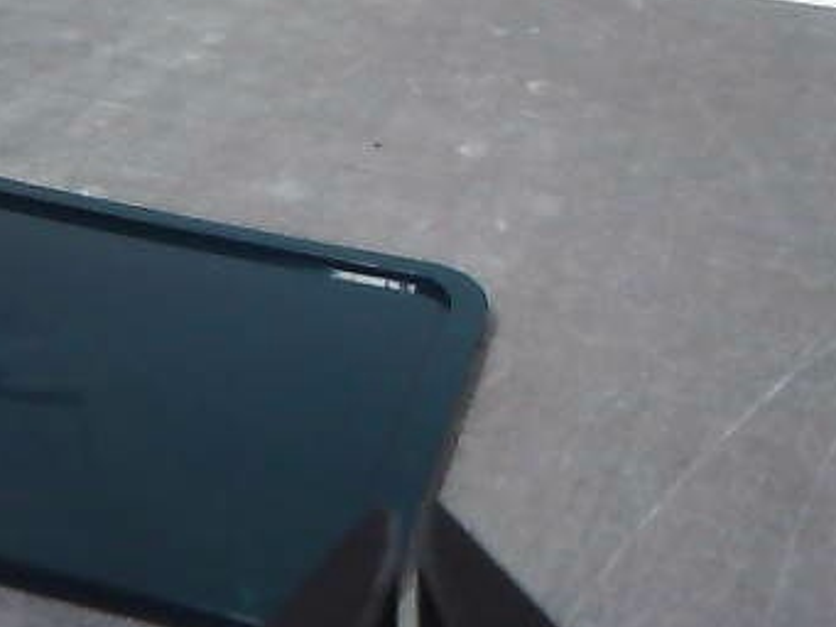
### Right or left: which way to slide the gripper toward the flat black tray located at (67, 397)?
The answer is left.

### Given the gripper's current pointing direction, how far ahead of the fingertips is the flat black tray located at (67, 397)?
Looks like 18.0 centimeters.

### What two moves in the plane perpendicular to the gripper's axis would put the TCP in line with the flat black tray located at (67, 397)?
You'd move 9.7 centimeters left and 7.7 centimeters down.

